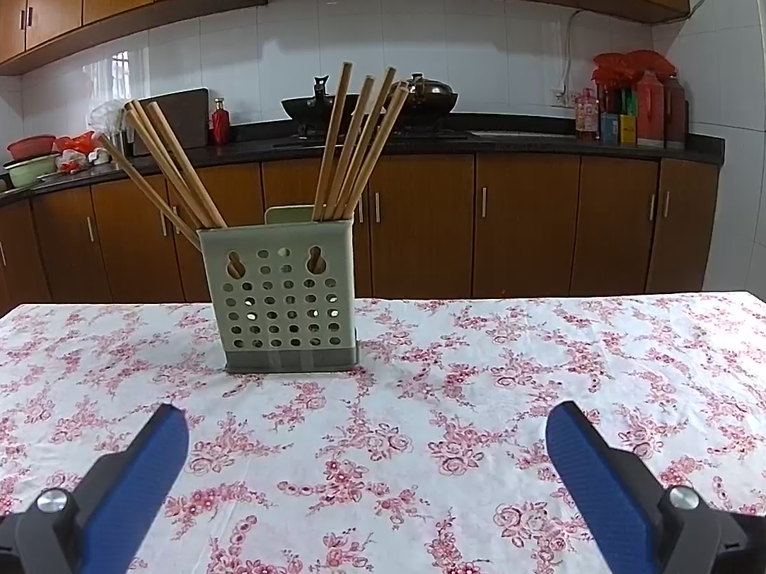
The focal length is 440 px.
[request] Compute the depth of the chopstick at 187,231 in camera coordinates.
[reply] 35.0 centimeters.
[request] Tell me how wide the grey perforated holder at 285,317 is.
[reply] 12.5 centimeters.
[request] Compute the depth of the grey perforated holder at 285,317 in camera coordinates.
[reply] 37.1 centimeters.
